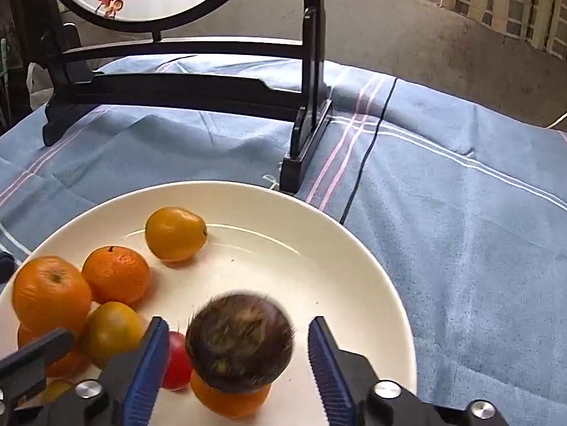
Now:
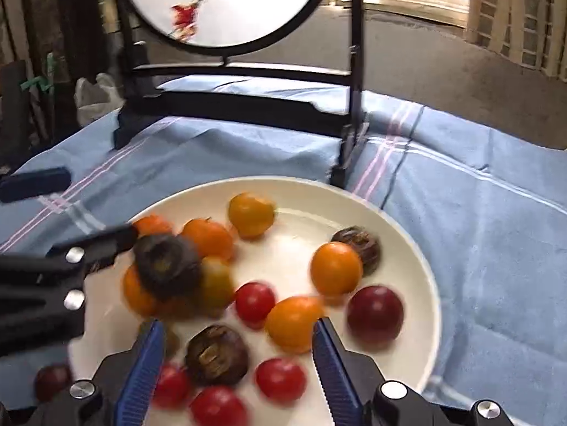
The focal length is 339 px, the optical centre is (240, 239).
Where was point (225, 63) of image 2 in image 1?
[157, 39]
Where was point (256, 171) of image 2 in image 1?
[194, 169]
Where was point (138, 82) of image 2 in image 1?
[68, 67]
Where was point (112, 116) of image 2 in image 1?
[43, 108]
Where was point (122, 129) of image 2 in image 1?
[52, 123]
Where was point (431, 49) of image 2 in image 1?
[404, 16]
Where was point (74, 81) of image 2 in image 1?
[26, 66]
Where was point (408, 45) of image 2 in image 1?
[378, 11]
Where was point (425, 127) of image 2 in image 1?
[398, 104]
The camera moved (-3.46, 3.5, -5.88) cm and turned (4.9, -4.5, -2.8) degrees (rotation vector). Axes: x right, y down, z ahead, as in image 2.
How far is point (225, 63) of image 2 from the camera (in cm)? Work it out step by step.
Same point in image 1: (157, 39)
Lens distortion: too large to triangulate
Depth by eye: about 39.5 cm
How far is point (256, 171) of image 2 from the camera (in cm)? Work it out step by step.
Same point in image 1: (194, 169)
Lens distortion: small
Without the rotation = (194, 169) rotated by (-4.9, 4.5, 2.8) degrees = (224, 198)
Shift in x = 224 - 256 = -32 px
Pixels from centre = 224 - 240 = -16 px
Depth = (focal length * move right - pixels from centre * move ahead) / shift = (339 * (-3.46) - (-16) * (-5.88)) / (-32) = (-1172.94 - 94.08) / (-32) = -1267.02 / (-32) = 39.6 cm
